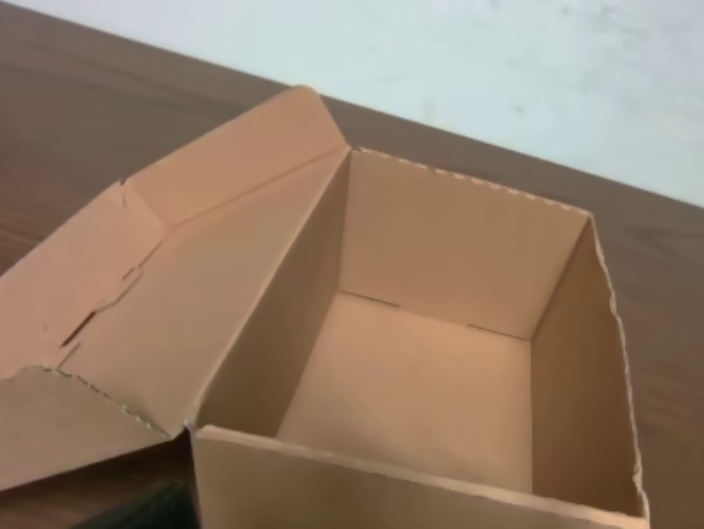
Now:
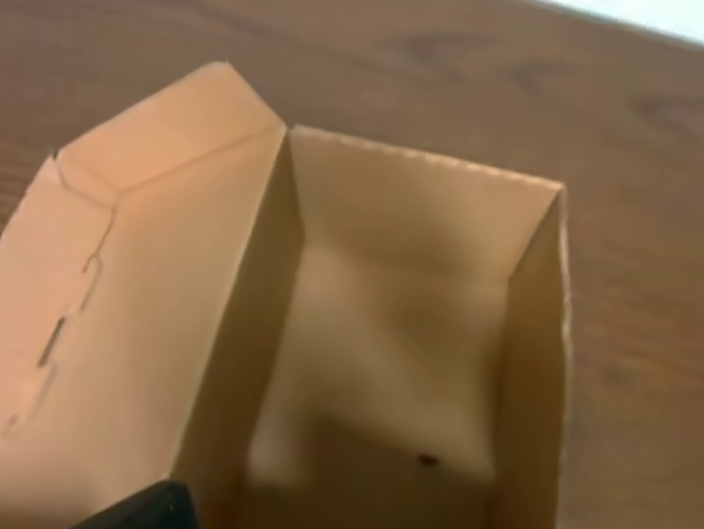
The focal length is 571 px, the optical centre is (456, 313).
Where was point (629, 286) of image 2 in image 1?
[646, 356]
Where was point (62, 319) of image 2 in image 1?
[93, 312]
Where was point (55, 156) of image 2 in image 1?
[122, 182]
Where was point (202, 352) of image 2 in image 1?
[264, 279]
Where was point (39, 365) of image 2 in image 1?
[62, 345]
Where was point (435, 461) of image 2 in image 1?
hidden
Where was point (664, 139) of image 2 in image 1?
[657, 255]
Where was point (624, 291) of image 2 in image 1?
[642, 360]
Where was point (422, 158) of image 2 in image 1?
[469, 181]
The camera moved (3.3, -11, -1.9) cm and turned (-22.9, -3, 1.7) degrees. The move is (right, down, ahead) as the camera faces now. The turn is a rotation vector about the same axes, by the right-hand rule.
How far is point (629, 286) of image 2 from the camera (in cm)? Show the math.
In image 1: (646, 356)
Lens distortion: small
Corrected for the turn = (646, 356) rotated by (22.9, 3, -1.7) degrees = (689, 113)
Disparity in y = 113 - 286 = -173 px
Pixels from centre = 113 - 313 = -200 px
Depth = (focal length * move down - pixels from centre * move ahead) / disparity = (571 * (-11) - (-200) * (-1.9)) / (-173) = (-6281 - 380) / (-173) = -6661 / (-173) = 38.5 cm
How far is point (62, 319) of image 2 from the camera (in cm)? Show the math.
In image 1: (93, 312)
Lens distortion: small
Corrected for the turn = (93, 312) rotated by (22.9, 3, -1.7) degrees = (104, 86)
Disparity in y = 86 - 319 = -233 px
Pixels from centre = 86 - 313 = -227 px
Depth = (focal length * move down - pixels from centre * move ahead) / disparity = (571 * (-11) - (-227) * (-1.9)) / (-233) = (-6281 - 431.3) / (-233) = -6712.3 / (-233) = 28.8 cm
